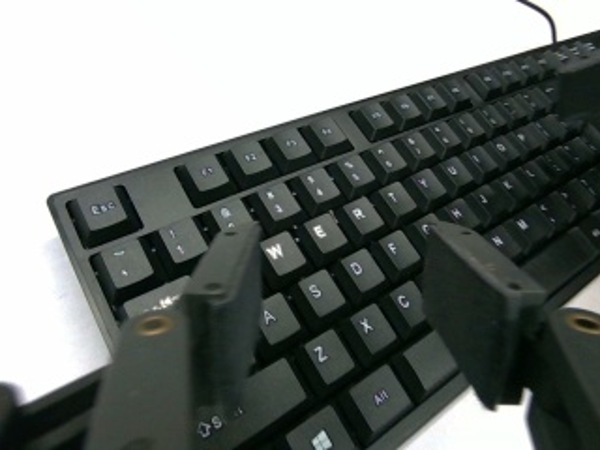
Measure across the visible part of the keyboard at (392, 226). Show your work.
Real size ~ 13.4 cm
Edge pixels: (355, 103), (447, 404)
Size in the image = sqrt((447 - 355)**2 + (404 - 103)**2) = 315 px
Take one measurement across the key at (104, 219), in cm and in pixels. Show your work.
Real size ~ 1.9 cm
Edge pixels: (92, 188), (113, 239)
Size in the image = sqrt((113 - 92)**2 + (239 - 188)**2) = 55 px
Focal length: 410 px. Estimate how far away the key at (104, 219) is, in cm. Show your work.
Distance from the camera = focal length * real size / size in the image = 410 * 1.9 / 55 = 14.2 cm
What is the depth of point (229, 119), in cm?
19.7
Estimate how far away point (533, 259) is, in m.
0.18
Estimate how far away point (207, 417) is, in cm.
11.2
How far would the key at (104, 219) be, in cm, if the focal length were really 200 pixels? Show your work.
Distance from the camera = focal length * real size / size in the image = 200 * 1.9 / 55 = 6.9 cm
